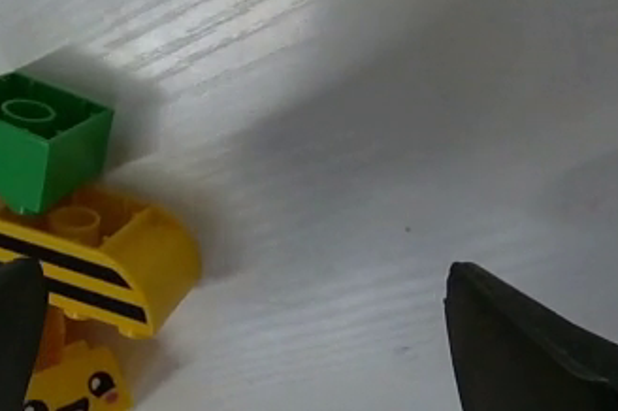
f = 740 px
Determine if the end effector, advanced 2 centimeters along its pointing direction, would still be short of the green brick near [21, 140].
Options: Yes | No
Yes
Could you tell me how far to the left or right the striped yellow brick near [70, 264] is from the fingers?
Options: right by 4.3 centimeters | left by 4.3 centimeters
left by 4.3 centimeters
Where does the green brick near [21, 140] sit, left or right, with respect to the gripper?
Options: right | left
left
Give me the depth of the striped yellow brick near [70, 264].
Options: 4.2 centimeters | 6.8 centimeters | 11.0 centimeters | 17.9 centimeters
17.9 centimeters
